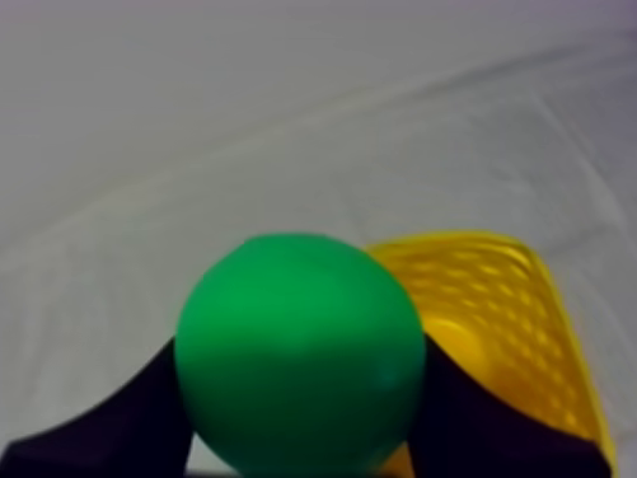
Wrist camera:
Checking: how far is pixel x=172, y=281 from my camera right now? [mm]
Approximately 424 mm.
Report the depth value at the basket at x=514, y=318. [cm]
Approximately 31.4 cm.
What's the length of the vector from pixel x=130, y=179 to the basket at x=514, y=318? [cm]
Approximately 38.7 cm.
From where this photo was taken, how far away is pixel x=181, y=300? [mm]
Approximately 412 mm.
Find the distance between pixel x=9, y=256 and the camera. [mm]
Approximately 461 mm.
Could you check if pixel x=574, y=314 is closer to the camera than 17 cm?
No.
